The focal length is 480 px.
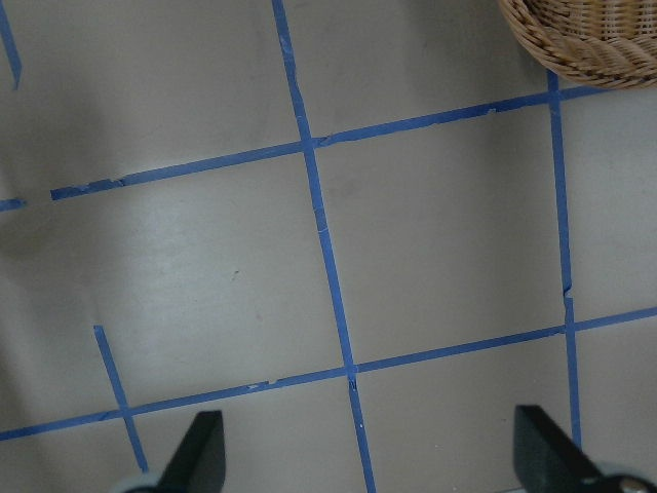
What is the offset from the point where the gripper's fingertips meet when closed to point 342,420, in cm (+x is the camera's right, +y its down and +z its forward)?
(0.1, 13.2, 36.0)

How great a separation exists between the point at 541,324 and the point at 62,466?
0.543 meters

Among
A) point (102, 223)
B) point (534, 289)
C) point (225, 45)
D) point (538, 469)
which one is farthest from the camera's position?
point (534, 289)

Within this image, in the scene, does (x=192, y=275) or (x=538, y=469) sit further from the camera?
(x=192, y=275)

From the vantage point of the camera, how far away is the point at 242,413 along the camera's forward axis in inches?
20.24

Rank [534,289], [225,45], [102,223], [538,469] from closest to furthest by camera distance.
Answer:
[538,469]
[225,45]
[102,223]
[534,289]

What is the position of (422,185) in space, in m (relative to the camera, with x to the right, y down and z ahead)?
(0.088, -0.059, 0.461)

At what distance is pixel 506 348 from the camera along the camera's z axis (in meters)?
0.506

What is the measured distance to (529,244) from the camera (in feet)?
1.572

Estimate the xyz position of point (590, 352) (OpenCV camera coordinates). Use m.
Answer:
(0.279, 0.114, 0.511)

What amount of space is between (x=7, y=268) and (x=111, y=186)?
136 mm

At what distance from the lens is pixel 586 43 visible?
1.368ft

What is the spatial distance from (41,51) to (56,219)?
0.497 feet

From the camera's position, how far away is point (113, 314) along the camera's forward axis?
48.3cm

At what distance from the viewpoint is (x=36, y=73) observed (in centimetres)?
42.6

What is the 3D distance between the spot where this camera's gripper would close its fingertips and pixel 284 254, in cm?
32.2

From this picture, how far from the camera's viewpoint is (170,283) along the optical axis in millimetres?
477

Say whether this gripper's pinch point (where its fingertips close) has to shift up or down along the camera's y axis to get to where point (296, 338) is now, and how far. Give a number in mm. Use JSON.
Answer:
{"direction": "down", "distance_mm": 38}

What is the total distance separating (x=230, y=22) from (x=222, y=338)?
0.992 feet

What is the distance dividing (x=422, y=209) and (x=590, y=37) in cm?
21.0

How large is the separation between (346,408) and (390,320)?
0.362 ft

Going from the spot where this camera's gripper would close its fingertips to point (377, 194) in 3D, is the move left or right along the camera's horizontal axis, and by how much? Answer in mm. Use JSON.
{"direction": "right", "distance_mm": 33}

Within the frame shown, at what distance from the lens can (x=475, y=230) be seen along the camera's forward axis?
474 mm

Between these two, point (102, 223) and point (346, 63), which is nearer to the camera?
point (346, 63)

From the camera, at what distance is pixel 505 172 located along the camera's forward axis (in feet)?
1.512

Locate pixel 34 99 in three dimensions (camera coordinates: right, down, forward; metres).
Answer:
(-0.269, -0.134, 0.431)

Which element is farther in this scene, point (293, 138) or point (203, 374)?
point (203, 374)
